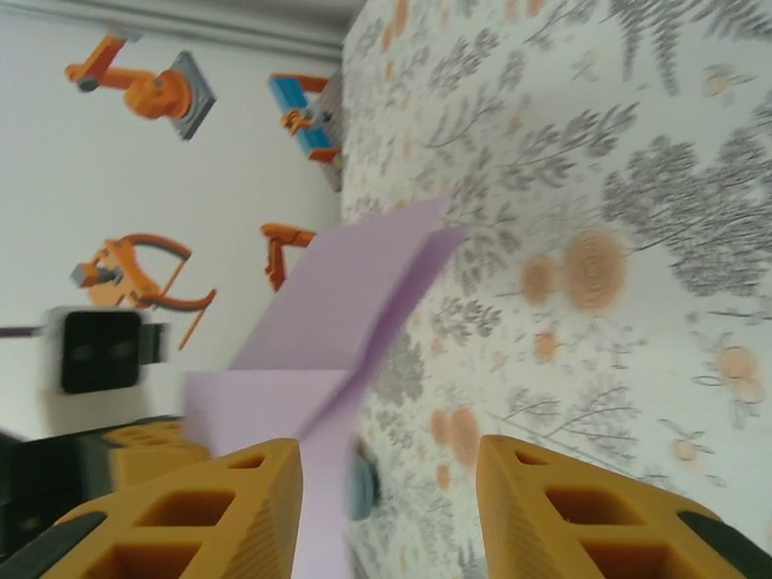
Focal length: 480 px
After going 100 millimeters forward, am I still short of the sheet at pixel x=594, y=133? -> yes
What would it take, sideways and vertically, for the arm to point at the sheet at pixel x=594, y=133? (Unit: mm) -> right by 100 millimeters / up by 38 millimeters
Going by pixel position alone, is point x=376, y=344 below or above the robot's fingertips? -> above
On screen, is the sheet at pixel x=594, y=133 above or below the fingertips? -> above
